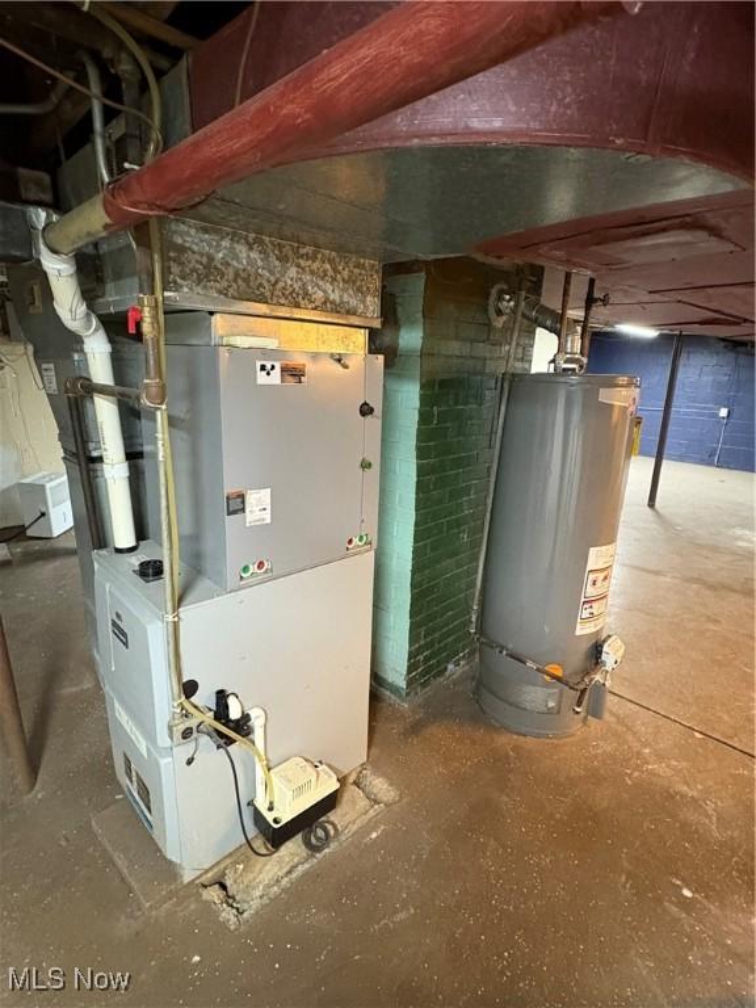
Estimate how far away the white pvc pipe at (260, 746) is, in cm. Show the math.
Opposite edges: (257, 706), (264, 804)
Real size ≈ 30.8 cm
Size in pixels = √((264 - 257)² + (804 - 706)²) = 98 px
Focal length ≈ 490 px
Distance = focal length × real size / size in pixels = 490 × 30.8 / 98 = 154.0 cm
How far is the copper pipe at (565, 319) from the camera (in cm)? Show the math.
Opposite edges: (569, 271), (561, 357)
Real size ≈ 38.0 cm
Size in pixels = √((569 - 561)² + (357 - 271)²) = 86 px
Distance = focal length × real size / size in pixels = 490 × 38.0 / 86 = 216.5 cm
